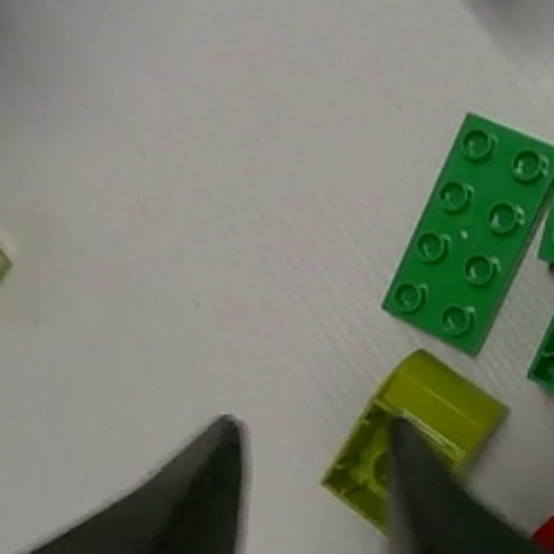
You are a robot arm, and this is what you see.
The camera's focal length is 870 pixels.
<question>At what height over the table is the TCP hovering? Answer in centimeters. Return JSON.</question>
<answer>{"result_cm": 12.1}</answer>
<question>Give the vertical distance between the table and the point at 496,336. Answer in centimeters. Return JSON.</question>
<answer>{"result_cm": 0.0}</answer>
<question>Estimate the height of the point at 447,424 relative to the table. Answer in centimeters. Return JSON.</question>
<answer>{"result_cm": 2.0}</answer>
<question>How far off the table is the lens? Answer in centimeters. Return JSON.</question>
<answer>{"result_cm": 25.6}</answer>
